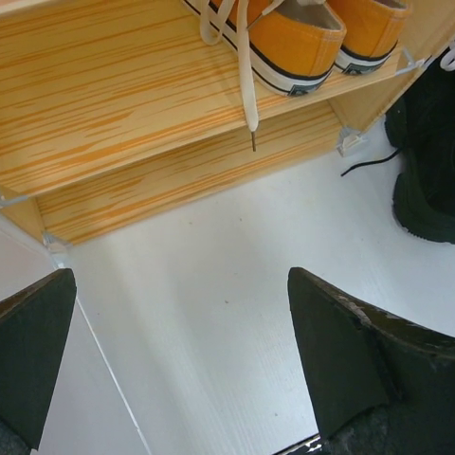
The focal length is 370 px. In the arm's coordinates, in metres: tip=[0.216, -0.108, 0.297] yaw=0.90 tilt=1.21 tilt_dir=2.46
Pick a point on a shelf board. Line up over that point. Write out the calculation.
Shelf board: at (82, 89)
Spot straight below the gripper: (175, 325)
Offset right in the image ≈ -0.083 m
Offset up in the image ≈ 0.193 m
Image right, in the arm's axes = (cos(yaw), sin(yaw)) = (cos(0.90), sin(0.90)) = (0.622, 0.783)
Image up, in the arm's axes = (-sin(yaw), cos(yaw)) = (-0.783, 0.622)
Move = offset right · image right + offset up · image up = -0.083 · (0.622, 0.783) + 0.193 · (-0.783, 0.622) = (-0.203, 0.055) m
Target = tip + move = (0.216, -0.108) + (-0.203, 0.055) = (0.013, -0.053) m
Length of the move = √((-0.203)² + 0.055²) = 0.210 m
Already lined up (within 0.02 m)? 0.210 ≥ 0.02, so no
